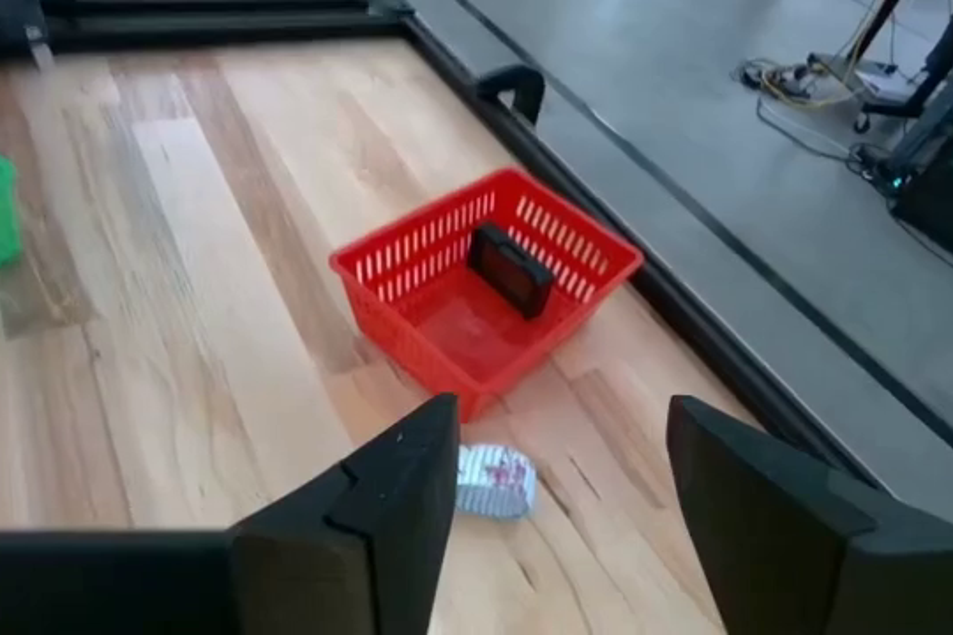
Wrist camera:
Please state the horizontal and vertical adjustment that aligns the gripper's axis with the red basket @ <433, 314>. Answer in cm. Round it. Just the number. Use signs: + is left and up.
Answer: [6, -7]
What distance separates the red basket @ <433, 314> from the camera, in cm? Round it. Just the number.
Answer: 36
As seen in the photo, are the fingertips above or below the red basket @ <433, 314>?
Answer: below
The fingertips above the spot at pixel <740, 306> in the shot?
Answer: no
